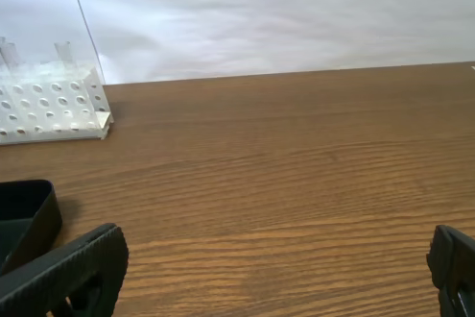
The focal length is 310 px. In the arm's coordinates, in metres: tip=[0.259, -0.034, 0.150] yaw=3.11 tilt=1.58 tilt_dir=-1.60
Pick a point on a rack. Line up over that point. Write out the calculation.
Rack: at (37, 111)
Where the gripper would land: below the image
Error right in the image ~ -0.322 m
Error up in the image ~ 0.264 m
Image right, in the arm's axes = (cos(yaw), sin(yaw)) = (cos(3.11), sin(3.11)) = (-1.000, 0.032)
Image up, in the arm's axes = (-sin(yaw), cos(yaw)) = (-0.032, -1.000)
Move = error right * image right + error up * image up = -0.322 * (-1.000, 0.032) + 0.264 * (-0.032, -1.000) = (0.314, -0.274) m
New position = tip + move = (0.259, -0.034) + (0.314, -0.274) = (0.573, -0.308) m
Distance to move = sqrt(0.314**2 + (-0.274)**2) = 0.417 m
Already lined up (within 0.02 m)? 0.417 >= 0.02, so no
